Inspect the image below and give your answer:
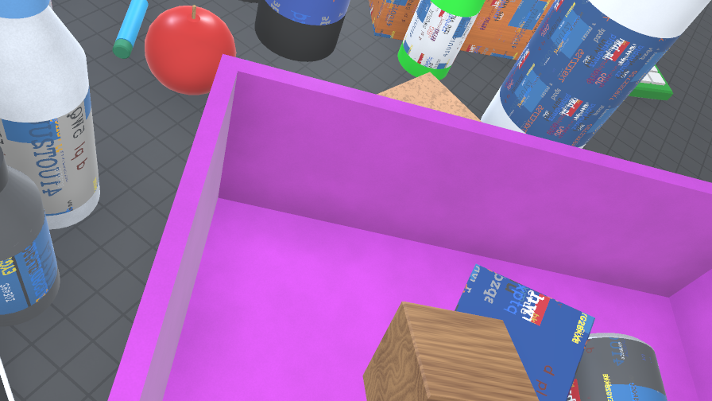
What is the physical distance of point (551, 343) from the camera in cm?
33.0

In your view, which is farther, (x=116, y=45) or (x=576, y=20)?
(x=116, y=45)

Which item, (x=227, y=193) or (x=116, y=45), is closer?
(x=227, y=193)

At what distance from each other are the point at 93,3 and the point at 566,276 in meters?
0.442

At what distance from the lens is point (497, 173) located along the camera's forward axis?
36.8 centimetres

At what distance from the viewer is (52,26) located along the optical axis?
275mm

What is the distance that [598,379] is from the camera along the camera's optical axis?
337 millimetres

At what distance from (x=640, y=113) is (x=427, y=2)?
0.275 meters

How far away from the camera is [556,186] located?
14.75 inches

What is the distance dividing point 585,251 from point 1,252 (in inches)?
14.37

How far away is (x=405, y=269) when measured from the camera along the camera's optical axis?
416 millimetres

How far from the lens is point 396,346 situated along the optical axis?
0.273 meters

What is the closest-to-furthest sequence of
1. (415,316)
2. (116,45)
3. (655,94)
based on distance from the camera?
(415,316)
(116,45)
(655,94)

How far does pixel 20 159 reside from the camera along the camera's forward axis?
311mm

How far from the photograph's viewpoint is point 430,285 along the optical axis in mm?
414

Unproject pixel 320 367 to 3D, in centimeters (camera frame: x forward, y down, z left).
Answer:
(35.7, 10.1, 2.1)

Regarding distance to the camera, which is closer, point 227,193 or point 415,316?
point 415,316

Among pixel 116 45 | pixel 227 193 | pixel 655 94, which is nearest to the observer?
pixel 227 193

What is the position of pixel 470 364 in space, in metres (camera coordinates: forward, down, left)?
(0.257, 0.072, -0.050)

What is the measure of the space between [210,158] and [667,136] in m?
0.511

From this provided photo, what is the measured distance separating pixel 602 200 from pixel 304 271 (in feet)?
0.656

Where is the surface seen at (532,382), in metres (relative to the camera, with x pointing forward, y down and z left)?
(0.321, 0.099, -0.096)

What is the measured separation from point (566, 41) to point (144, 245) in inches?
12.74
